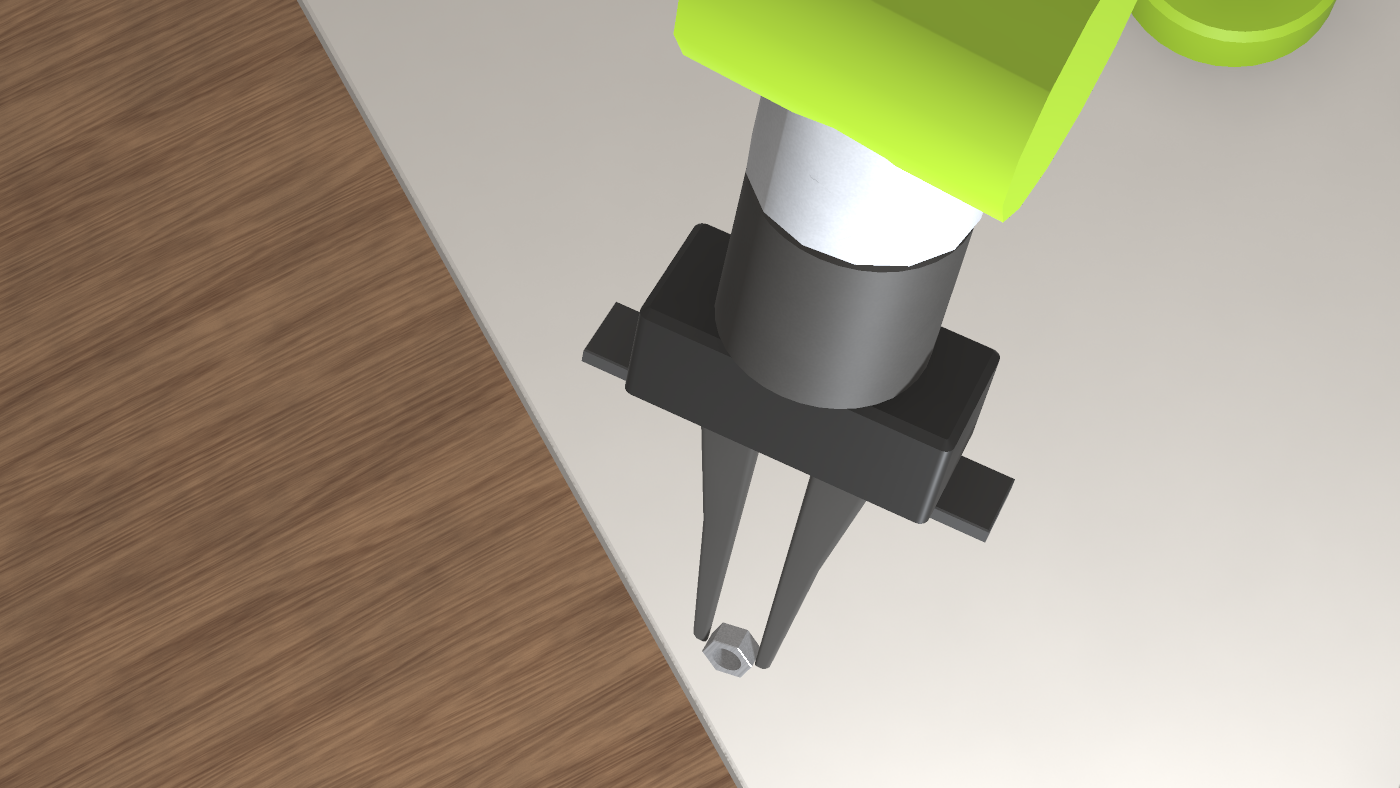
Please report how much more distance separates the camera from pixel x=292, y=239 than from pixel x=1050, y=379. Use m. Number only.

0.70

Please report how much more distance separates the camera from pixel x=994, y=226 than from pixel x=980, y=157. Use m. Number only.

0.66

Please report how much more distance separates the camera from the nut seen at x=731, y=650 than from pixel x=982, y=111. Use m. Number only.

0.26

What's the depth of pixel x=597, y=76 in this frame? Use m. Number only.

1.32

